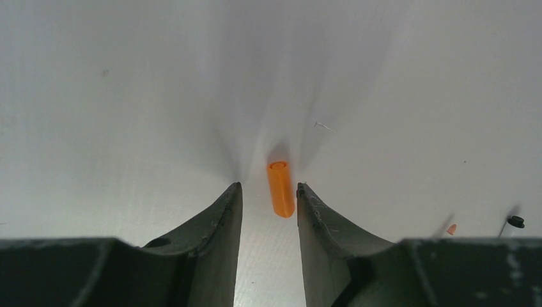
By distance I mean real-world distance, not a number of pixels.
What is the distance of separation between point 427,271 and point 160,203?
14.0 centimetres

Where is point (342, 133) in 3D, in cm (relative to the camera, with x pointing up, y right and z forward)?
(1.1, 3.8, 15.1)

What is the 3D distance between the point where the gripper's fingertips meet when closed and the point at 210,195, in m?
0.033

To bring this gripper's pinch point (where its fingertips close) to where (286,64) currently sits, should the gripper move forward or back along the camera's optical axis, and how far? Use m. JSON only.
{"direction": "back", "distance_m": 0.018}

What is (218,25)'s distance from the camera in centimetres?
11.9

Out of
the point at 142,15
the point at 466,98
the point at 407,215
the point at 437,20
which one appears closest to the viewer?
the point at 142,15

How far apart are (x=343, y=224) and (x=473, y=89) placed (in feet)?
0.417

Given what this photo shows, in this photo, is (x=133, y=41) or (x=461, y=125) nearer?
(x=133, y=41)

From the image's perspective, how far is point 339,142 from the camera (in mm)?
152

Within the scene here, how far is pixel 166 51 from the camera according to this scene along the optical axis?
120 mm

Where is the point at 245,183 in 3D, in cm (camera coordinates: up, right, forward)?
(-1.6, -1.5, 15.2)

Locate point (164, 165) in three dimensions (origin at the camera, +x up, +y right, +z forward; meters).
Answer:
(-0.006, -0.055, 0.140)

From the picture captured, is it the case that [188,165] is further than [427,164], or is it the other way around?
[427,164]

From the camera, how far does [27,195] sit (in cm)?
13.3

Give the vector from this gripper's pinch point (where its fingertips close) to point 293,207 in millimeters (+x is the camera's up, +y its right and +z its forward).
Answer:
(-13, 14, 12)

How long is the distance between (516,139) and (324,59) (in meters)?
0.141

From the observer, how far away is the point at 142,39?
0.116 meters

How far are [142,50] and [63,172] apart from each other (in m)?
0.072

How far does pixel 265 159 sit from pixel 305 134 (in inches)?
0.99

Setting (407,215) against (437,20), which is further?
(407,215)

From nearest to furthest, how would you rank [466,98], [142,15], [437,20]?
1. [142,15]
2. [437,20]
3. [466,98]

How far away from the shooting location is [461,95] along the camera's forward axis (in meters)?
0.154

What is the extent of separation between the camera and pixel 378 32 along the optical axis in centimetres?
13.3

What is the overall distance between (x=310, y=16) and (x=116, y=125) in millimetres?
103

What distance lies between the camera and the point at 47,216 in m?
0.139

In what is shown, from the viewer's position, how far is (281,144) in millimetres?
146

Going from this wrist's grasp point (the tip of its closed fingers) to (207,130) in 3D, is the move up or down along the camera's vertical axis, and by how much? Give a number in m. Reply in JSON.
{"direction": "up", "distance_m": 0.030}
